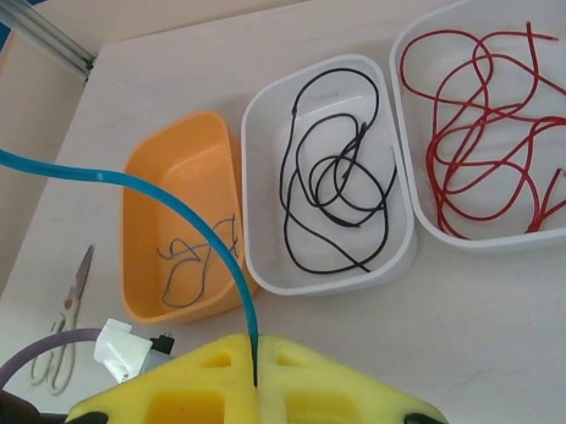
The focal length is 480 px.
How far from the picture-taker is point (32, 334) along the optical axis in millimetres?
669

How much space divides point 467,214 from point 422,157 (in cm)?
6.9

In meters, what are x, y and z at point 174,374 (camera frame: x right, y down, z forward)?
(-0.017, 0.025, 0.075)

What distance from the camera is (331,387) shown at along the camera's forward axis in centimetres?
7.3

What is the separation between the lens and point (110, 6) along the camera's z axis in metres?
0.754

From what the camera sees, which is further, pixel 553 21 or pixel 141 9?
pixel 141 9

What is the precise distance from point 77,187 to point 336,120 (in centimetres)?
43.8

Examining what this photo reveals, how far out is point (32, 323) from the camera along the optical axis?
67.8 cm

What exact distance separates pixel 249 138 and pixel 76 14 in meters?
0.484

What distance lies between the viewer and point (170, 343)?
25.5cm

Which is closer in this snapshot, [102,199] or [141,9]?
[102,199]

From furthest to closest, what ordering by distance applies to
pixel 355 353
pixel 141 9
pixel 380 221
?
pixel 141 9 > pixel 380 221 > pixel 355 353

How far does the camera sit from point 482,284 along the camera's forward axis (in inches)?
16.74

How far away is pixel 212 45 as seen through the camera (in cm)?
71.5

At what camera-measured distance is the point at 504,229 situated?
1.411 feet

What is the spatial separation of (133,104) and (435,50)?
0.474 m

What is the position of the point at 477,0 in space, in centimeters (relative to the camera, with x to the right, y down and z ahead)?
(18.4, -20.1, 45.7)

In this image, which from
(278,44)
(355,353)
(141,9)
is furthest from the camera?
(141,9)

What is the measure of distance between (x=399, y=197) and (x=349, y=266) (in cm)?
8.5

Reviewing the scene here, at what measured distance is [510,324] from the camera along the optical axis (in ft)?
1.331

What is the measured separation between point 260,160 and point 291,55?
0.175 metres

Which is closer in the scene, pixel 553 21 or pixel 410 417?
pixel 410 417

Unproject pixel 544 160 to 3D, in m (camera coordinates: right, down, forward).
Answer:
(0.230, -0.046, 0.435)
